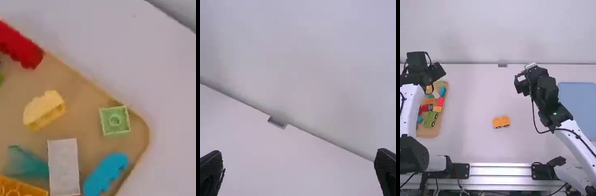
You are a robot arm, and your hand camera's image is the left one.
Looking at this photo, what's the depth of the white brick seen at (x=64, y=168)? 0.339 metres
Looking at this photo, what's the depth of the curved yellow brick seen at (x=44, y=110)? 0.345 metres
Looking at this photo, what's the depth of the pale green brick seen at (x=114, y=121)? 0.354 metres
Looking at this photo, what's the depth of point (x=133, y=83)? 0.397 metres
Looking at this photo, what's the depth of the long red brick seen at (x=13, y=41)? 0.377 metres
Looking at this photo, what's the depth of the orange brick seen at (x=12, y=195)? 0.319 metres
